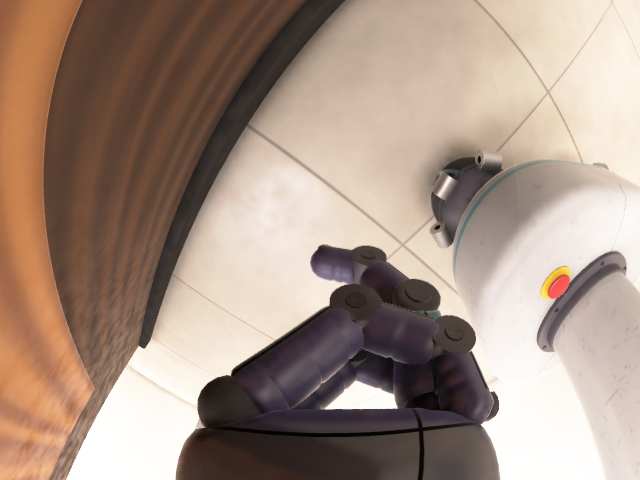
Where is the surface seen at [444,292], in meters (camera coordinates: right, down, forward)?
(0.293, 0.124, 0.540)

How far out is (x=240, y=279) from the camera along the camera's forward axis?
1.904ft

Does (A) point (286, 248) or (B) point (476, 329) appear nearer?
(B) point (476, 329)

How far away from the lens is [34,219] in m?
0.07

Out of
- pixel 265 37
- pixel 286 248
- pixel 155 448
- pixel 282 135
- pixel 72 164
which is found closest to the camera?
pixel 72 164

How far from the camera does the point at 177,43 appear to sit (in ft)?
0.45

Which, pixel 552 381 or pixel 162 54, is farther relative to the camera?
pixel 552 381

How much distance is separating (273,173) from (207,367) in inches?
32.66

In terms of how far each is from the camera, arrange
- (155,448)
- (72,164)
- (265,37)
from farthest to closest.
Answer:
(155,448), (265,37), (72,164)

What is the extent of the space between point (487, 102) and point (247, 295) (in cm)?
66.5

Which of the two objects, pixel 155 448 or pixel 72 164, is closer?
pixel 72 164

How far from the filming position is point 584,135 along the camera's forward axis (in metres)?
0.30

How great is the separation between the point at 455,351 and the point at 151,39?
0.748ft

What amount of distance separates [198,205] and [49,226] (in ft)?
1.11

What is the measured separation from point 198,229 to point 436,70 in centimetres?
56.3

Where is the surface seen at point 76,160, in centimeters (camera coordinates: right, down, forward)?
(-18.0, -5.9, 11.9)

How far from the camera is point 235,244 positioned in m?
0.53

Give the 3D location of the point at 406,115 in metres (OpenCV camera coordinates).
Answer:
(0.142, -0.205, 0.366)

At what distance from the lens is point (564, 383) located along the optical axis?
1.555 feet

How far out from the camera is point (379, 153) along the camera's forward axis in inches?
15.95

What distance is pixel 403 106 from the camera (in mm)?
360

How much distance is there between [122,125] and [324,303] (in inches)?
20.96

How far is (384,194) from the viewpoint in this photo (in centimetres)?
44.1
